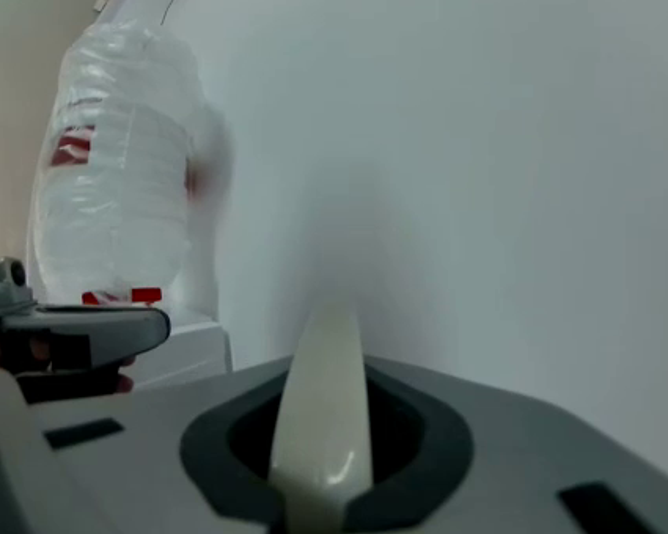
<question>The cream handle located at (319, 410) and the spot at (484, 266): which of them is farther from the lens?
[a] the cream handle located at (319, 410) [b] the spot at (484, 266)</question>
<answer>[b] the spot at (484, 266)</answer>
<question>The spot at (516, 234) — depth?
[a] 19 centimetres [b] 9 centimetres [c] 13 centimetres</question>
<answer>[a] 19 centimetres</answer>
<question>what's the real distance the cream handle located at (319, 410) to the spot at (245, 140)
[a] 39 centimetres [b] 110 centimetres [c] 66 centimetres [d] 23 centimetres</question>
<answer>[a] 39 centimetres</answer>
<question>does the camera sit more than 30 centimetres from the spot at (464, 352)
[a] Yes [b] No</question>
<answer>[b] No</answer>
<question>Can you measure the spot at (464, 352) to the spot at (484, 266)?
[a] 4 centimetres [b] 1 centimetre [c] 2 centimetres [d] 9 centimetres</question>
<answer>[d] 9 centimetres</answer>
